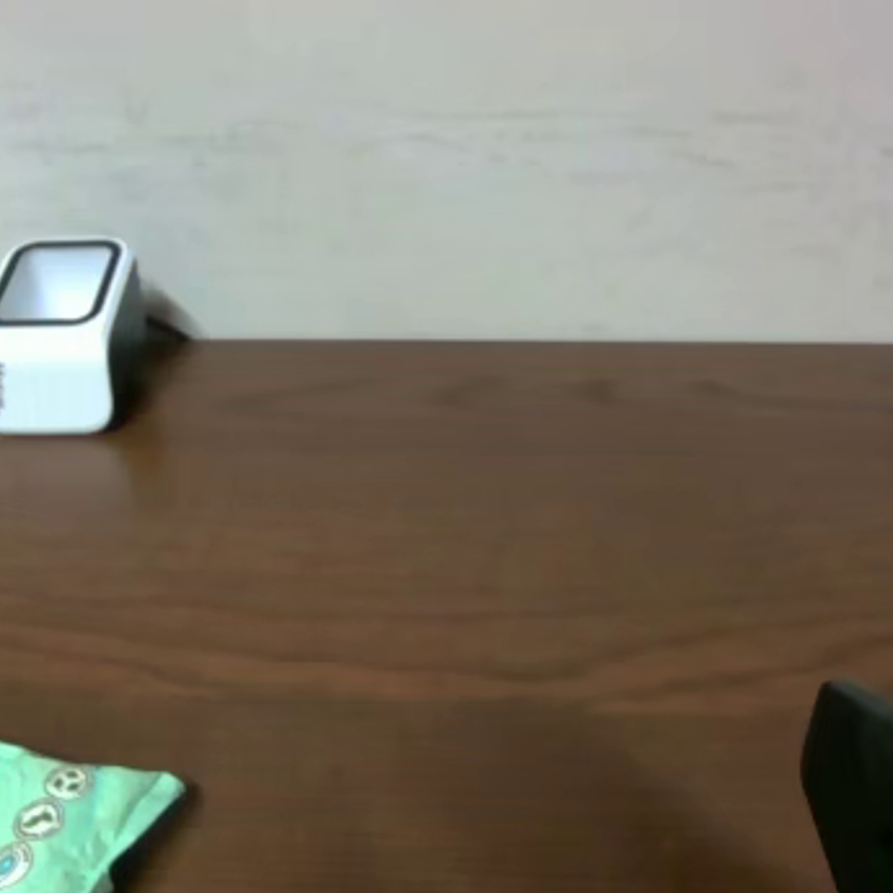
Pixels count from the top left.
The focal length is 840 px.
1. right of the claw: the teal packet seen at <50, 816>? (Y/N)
N
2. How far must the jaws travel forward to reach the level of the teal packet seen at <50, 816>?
0.112 m.
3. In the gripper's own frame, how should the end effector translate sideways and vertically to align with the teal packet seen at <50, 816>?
Left 0.096 m, then down 0.130 m.
